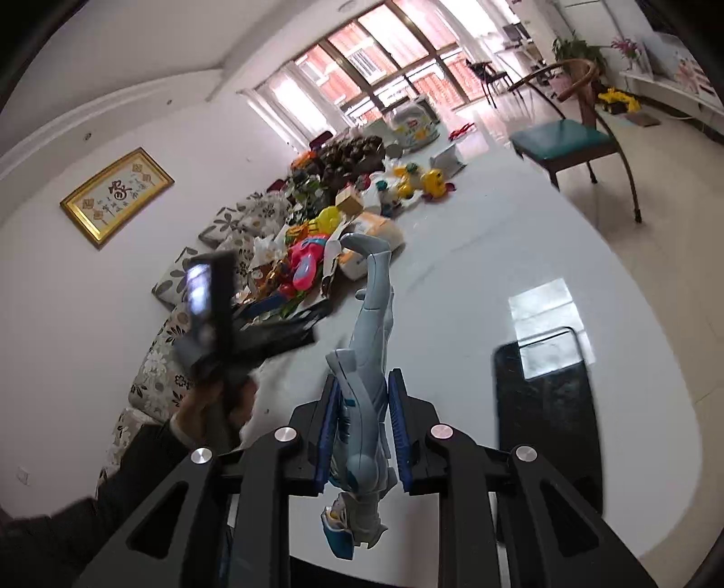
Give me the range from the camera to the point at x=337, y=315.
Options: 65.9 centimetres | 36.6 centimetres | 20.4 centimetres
36.6 centimetres
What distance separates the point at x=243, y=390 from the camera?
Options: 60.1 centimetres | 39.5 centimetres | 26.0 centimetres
26.0 centimetres
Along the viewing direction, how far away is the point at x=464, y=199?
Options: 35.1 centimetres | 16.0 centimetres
35.1 centimetres
